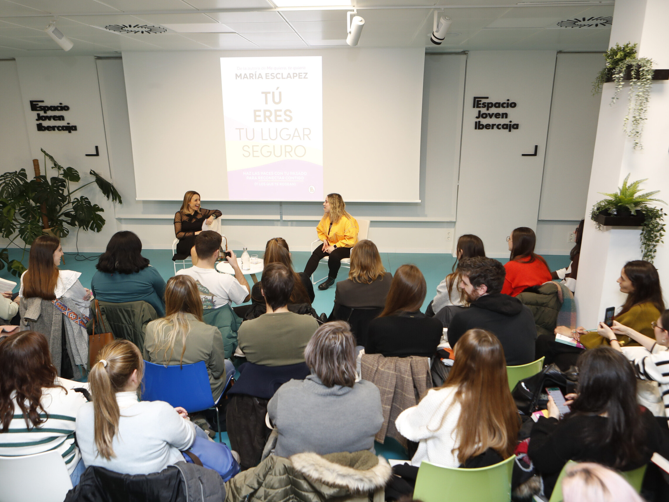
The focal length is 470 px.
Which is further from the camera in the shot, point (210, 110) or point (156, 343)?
point (210, 110)

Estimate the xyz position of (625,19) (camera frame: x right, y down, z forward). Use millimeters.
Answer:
(2194, -1748, 3574)

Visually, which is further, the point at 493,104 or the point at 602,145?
the point at 493,104

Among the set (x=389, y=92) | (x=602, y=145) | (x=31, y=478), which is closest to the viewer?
(x=31, y=478)

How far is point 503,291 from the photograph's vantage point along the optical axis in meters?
3.73

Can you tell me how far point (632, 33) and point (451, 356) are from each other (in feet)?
9.06

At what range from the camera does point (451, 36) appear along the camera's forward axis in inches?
213

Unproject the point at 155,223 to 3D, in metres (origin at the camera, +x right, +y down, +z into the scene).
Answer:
(-2.79, -0.43, 7.26)

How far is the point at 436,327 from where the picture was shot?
8.50 feet

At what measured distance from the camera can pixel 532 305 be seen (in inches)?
136

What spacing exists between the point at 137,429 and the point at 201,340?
87 cm

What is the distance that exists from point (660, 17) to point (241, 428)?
3.86m

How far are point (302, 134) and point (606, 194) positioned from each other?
4.16m

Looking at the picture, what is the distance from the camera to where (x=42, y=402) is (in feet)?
6.15

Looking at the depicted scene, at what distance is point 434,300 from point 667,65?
234 cm

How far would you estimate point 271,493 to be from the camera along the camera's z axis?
173cm

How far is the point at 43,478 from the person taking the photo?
5.99 ft

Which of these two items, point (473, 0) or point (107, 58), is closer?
point (473, 0)

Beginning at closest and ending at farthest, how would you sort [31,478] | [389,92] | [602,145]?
[31,478] < [602,145] < [389,92]

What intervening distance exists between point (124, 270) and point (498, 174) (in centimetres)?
529

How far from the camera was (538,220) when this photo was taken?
6951 millimetres

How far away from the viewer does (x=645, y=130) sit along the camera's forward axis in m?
3.47

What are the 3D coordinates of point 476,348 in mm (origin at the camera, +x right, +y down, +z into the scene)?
(549, 377, 1833)
